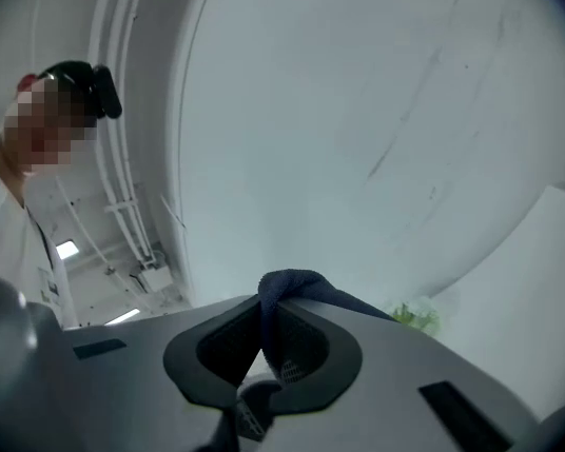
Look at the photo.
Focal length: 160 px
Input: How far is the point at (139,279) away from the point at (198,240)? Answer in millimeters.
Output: 2373mm.
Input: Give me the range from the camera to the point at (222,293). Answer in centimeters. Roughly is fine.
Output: 137cm.
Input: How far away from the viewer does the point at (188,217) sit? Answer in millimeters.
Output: 1236mm.
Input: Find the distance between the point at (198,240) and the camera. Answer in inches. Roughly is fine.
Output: 50in.
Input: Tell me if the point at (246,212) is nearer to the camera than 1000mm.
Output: Yes.
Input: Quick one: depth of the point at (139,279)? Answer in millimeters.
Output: 2287mm.
